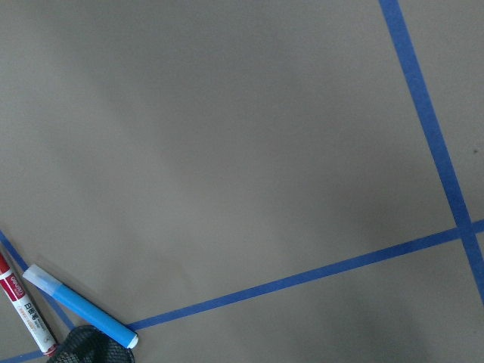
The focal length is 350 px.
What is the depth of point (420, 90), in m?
0.230
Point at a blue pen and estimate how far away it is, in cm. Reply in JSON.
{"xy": [79, 306], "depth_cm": 35.3}
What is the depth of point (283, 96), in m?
0.249
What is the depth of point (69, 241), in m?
0.337
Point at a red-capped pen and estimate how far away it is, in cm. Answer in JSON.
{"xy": [23, 306], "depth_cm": 37.4}
